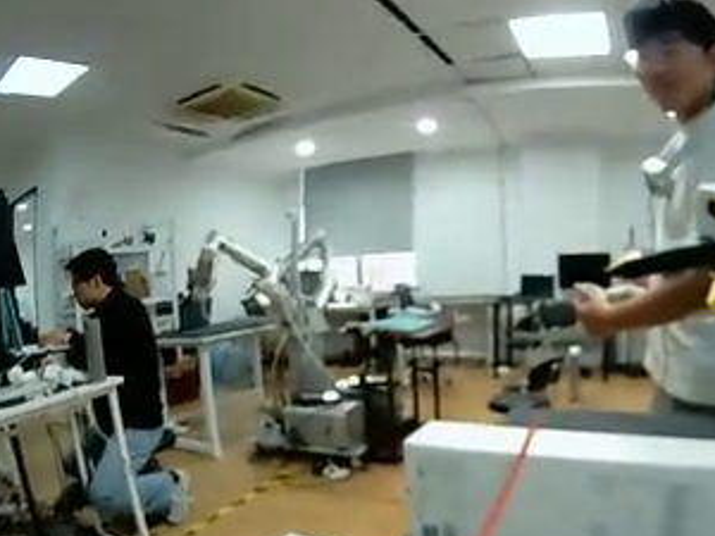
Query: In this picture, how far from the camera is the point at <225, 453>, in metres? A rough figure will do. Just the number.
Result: 2.96
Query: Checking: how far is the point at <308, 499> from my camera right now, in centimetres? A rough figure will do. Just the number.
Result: 223
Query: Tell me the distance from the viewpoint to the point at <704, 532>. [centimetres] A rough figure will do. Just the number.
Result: 26
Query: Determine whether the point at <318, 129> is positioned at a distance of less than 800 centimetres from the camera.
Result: Yes.
